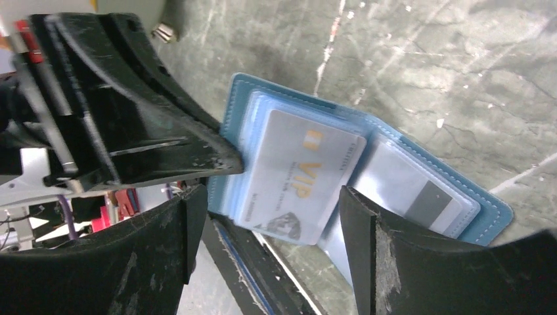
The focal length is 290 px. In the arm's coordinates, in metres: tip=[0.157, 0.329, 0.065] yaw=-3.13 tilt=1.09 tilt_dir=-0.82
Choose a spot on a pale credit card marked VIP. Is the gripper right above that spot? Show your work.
Pale credit card marked VIP: pixel (295, 178)
Spot straight below the gripper: (312, 183)
Offset right in the picture ≈ -0.007 m
Offset up in the picture ≈ 0.003 m
Picture right, in the arm's axes = (cos(yaw), sin(yaw)) = (cos(-3.13), sin(-3.13)) = (-1.000, -0.012)
Picture up, in the arm's axes = (-sin(yaw), cos(yaw)) = (0.012, -1.000)
Move = offset right × picture right + offset up × picture up = -0.007 × (-1.000, -0.012) + 0.003 × (0.012, -1.000) = (0.007, -0.003) m
New position = tip + move = (0.157, 0.329) + (0.007, -0.003) = (0.164, 0.326) m
Distance to move = √(0.007² + (-0.003)²) = 0.008 m
Lined up (within 0.02 m)? 0.008 < 0.02, so yes
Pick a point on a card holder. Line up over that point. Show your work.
Card holder: pixel (487, 217)
Spot straight below the gripper: (312, 183)
Offset right in the picture ≈ 0.079 m
Offset up in the picture ≈ -0.004 m
Picture right, in the arm's axes = (cos(yaw), sin(yaw)) = (cos(-3.13), sin(-3.13)) = (-1.000, -0.012)
Picture up, in the arm's axes = (-sin(yaw), cos(yaw)) = (0.012, -1.000)
Move = offset right × picture right + offset up × picture up = 0.079 × (-1.000, -0.012) + (-0.004) × (0.012, -1.000) = (-0.079, 0.003) m
New position = tip + move = (0.157, 0.329) + (-0.079, 0.003) = (0.078, 0.332) m
Distance to move = √((-0.079)² + 0.003²) = 0.079 m
Lined up already (within 0.02 m)? 0.079 ≥ 0.02, so no
